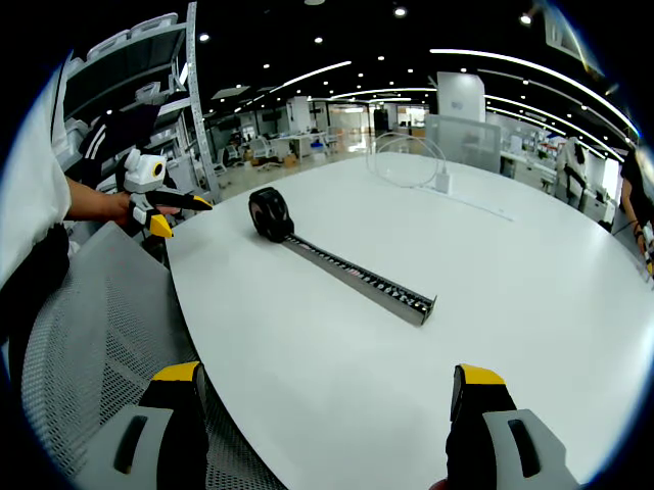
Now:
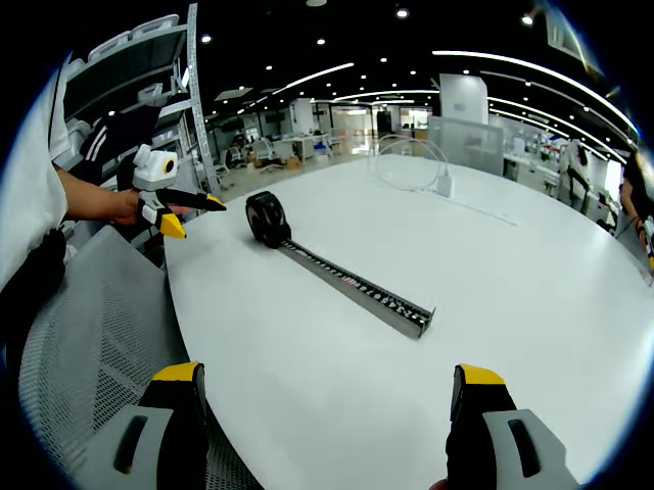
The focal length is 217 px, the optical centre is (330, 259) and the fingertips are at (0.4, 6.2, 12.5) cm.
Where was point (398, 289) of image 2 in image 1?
[399, 280]
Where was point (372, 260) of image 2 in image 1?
[374, 253]
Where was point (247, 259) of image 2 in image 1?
[250, 254]
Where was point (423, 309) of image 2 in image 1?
[425, 298]
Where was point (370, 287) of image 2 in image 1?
[373, 278]
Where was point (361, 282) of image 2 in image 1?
[364, 273]
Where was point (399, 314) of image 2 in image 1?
[402, 303]
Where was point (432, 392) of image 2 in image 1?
[432, 388]
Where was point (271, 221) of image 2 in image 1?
[275, 216]
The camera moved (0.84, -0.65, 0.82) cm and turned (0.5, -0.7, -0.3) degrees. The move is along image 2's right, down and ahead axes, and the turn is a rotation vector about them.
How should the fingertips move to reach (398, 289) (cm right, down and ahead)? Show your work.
In image 1: (399, 280)
Lens distortion: small
Corrected for the turn = (399, 280) rotated by (-0.5, 0.7, 0.3) degrees = (402, 282)
Disparity in y = 282 - 289 = -7 px, too small to triangulate
Depth by eye: about 23.9 cm
Right of the camera: about 7.7 cm
Down from the camera: about 3.4 cm
From the fingertips = (right, down, depth) - fingertips = (7.7, 3.4, 23.9) - (0.4, 6.2, 12.5) = (7.3, -2.8, 11.4) cm
Would the fingertips close on that exact spot? no
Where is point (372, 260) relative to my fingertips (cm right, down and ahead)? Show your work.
In image 1: (374, 253)
Lens distortion: small
Corrected for the turn = (374, 253) rotated by (-0.5, 0.7, 0.3) degrees = (377, 255)
Disparity in x = 377 - 372 = 5 px, too small to triangulate
Depth by eye: about 28.6 cm
Right of the camera = (x - centre x) * depth / focal length = (372 - 330) * 28.6 / 217 = 5.5 cm
Down from the camera = (y - centre y) * depth / focal length = (260 - 259) * 28.6 / 217 = 0.1 cm
From the fingertips = (right, down, depth) - fingertips = (5.5, 0.1, 28.6) - (0.4, 6.2, 12.5) = (5.1, -6.1, 16.1) cm
Would the fingertips close on that exact spot? no
